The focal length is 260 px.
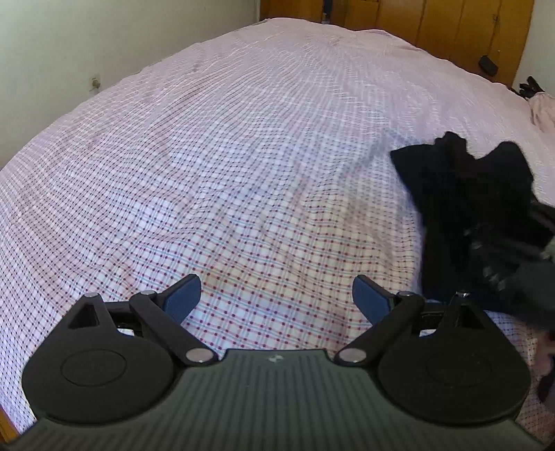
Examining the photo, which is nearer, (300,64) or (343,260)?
(343,260)

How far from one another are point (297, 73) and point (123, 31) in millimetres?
1732

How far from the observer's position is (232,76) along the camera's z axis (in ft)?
1.479

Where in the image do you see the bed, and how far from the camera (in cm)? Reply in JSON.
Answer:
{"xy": [242, 173], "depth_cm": 27.0}

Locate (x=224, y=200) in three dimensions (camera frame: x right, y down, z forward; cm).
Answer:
(-5.2, -2.1, 24.5)

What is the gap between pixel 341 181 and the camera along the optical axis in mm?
272

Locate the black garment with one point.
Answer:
(461,207)

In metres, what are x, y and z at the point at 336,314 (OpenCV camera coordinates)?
(0.042, 0.066, 0.180)

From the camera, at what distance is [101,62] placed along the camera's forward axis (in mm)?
1213

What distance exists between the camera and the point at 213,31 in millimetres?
2143

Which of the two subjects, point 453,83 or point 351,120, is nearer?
point 351,120

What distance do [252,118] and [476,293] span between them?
34.1cm

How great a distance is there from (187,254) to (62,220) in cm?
16.6

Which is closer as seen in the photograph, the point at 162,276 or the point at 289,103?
the point at 162,276

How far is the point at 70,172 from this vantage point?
263 millimetres

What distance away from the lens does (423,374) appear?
0.049 metres

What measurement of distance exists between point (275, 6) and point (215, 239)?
146.24 inches

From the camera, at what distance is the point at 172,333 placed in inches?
2.78

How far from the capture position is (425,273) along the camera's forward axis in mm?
205
